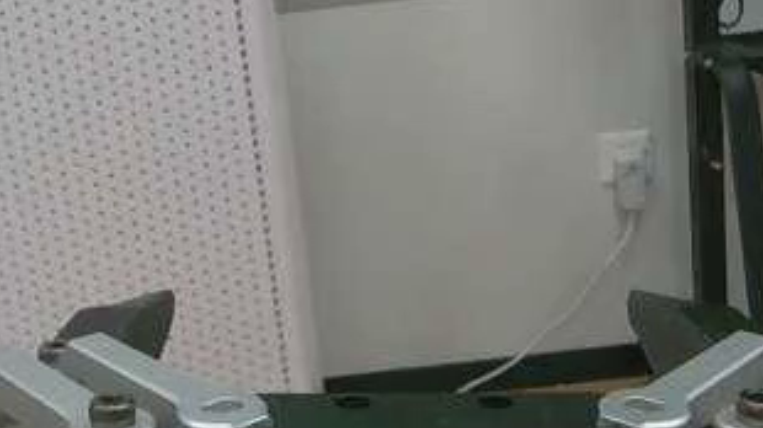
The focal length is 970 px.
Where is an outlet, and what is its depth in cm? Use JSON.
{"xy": [626, 153], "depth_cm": 158.6}
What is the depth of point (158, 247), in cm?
105.3
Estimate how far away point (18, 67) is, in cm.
100.9
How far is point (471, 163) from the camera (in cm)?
159.7
